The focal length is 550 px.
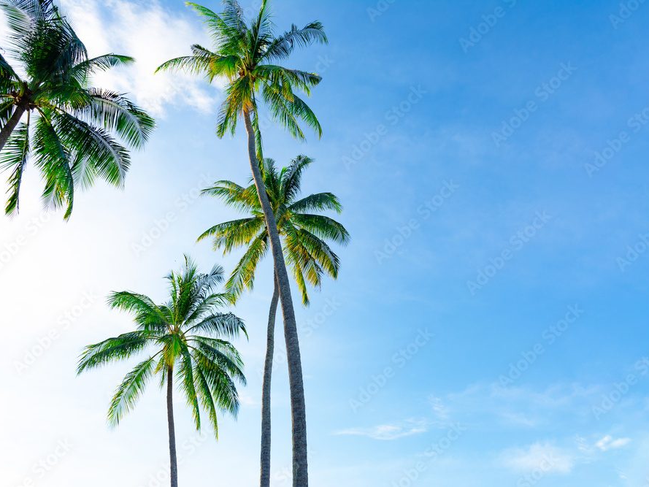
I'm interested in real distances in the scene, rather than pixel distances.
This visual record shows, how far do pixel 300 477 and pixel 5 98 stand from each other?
12.7 metres

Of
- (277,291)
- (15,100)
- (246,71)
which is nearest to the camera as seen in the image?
(15,100)

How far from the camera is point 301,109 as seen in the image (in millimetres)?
20579

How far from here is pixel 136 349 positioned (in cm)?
2368

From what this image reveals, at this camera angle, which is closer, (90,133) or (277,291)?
(90,133)

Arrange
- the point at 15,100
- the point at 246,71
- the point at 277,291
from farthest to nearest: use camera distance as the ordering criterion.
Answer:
the point at 277,291, the point at 246,71, the point at 15,100

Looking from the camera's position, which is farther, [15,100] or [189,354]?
[189,354]

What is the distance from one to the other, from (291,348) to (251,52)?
10412 millimetres

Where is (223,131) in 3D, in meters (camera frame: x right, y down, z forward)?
(-3.80, -4.20, 20.70)

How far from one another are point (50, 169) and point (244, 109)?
686 cm

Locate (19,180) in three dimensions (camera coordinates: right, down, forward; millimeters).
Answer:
(-8790, -1807, 16034)

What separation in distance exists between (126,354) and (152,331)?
1371 millimetres

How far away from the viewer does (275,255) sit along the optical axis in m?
18.0

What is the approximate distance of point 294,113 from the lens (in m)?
20.7

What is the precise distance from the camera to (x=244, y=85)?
1876 centimetres

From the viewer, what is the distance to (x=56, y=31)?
15072mm

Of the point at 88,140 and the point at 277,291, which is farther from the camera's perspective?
the point at 277,291

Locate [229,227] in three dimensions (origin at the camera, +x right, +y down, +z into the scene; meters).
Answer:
(-4.28, -0.72, 24.88)

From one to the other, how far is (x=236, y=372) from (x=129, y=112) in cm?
1281

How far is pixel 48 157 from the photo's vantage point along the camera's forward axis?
1567 centimetres

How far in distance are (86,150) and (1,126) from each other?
7.36 feet

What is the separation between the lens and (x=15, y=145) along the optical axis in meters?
16.0

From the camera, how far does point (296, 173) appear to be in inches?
1009
